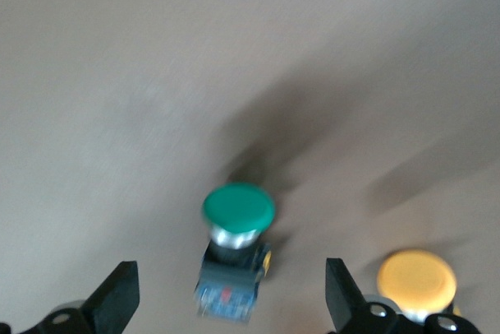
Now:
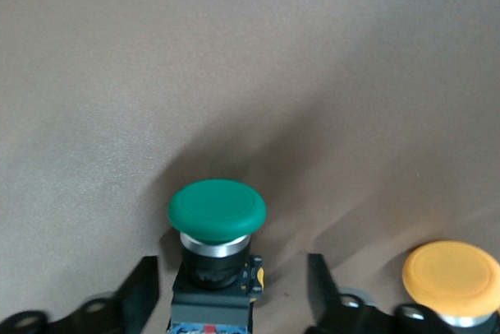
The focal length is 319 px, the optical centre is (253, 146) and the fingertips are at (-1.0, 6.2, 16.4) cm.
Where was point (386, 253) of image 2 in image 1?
[369, 255]
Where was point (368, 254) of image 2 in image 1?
[354, 254]
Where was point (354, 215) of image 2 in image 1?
[345, 222]
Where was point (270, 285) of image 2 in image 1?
[275, 266]
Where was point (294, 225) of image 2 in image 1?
[297, 224]
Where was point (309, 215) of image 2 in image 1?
[309, 217]
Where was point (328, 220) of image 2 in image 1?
[324, 223]
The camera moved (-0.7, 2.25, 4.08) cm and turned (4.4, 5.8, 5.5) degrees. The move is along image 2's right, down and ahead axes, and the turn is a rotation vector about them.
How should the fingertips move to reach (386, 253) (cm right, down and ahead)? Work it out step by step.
In image 1: (369, 255)
Lens distortion: small
Corrected for the turn = (369, 255) rotated by (-4.4, -5.8, -5.5) degrees = (347, 269)
Disparity in x = 347 - 386 = -39 px
Pixels from centre = 347 - 253 = 94 px
Depth = (focal length * move right - pixels from centre * move ahead) / disparity = (319 * (-0.7) - 94 * 4.08) / (-39) = (-223.3 - 383.52) / (-39) = -606.82 / (-39) = 15.6 cm
Right of the camera = (x - centre x) * depth / focal length = (386 - 253) * 15.6 / 319 = 6.5 cm
Down from the camera = (y - centre y) * depth / focal length = (253 - 146) * 15.6 / 319 = 5.2 cm
From the fingertips = (right, down, depth) - fingertips = (6.5, 5.2, 15.6) - (-1.0, 6.2, 16.4) = (7.5, -1.0, -0.8) cm
Between the fingers? no
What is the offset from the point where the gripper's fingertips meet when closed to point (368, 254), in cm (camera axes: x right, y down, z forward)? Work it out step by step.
In image 1: (354, 254)
Lens distortion: small
Corrected for the turn = (354, 254) rotated by (-4.4, -5.8, -5.5) degrees = (333, 270)
Disparity in x = 333 - 368 = -35 px
Pixels from centre = 333 - 253 = 80 px
Depth = (focal length * move right - pixels from centre * move ahead) / disparity = (319 * (-0.7) - 80 * 4.08) / (-35) = (-223.3 - 326.4) / (-35) = -549.7 / (-35) = 15.7 cm
Right of the camera = (x - centre x) * depth / focal length = (368 - 253) * 15.7 / 319 = 5.7 cm
Down from the camera = (y - centre y) * depth / focal length = (254 - 146) * 15.7 / 319 = 5.3 cm
From the fingertips = (right, down, depth) - fingertips = (5.7, 5.3, 15.7) - (-1.0, 6.2, 16.4) = (6.7, -0.9, -0.7) cm
Between the fingers? no
